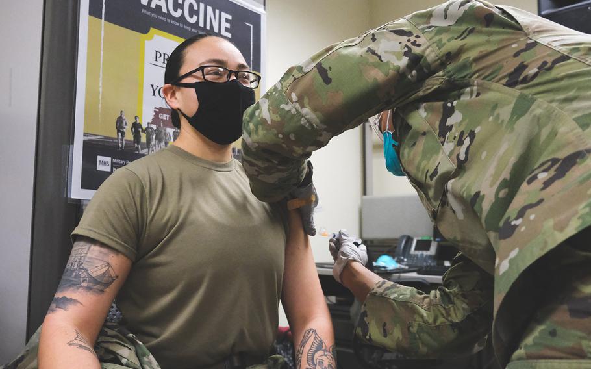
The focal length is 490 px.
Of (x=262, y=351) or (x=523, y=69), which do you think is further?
(x=262, y=351)

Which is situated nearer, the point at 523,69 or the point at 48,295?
the point at 523,69

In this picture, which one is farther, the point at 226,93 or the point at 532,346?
the point at 226,93

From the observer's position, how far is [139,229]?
117 centimetres

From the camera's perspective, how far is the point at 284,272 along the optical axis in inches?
57.8

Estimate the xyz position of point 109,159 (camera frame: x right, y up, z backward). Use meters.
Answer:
(-0.55, 0.07, -1.44)

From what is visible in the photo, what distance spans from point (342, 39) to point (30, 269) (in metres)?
3.01

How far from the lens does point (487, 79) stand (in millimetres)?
747

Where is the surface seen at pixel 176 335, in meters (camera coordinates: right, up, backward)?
(-0.28, -0.36, -1.17)

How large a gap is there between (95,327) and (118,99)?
0.70 meters

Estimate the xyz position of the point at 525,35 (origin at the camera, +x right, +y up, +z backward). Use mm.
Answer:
(351, 227, -744)

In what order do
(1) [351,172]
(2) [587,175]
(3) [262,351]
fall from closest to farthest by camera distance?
(2) [587,175]
(3) [262,351]
(1) [351,172]

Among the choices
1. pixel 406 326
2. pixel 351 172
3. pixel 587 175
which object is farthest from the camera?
pixel 351 172

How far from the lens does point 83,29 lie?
1.38 meters

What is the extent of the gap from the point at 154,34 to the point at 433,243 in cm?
218

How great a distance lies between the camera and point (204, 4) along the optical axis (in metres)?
1.74

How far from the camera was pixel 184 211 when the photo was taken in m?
1.24

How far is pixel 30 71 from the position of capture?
1.38 m

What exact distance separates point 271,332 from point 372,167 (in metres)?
2.73

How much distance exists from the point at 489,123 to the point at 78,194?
1.11 m

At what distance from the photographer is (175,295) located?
118 cm

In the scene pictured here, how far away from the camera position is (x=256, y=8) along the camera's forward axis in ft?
6.39

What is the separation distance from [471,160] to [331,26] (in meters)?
3.20
